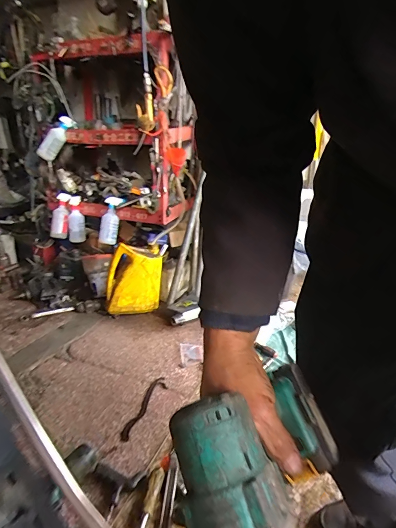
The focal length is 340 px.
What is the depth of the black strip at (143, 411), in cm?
97.5
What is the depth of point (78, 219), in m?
1.646
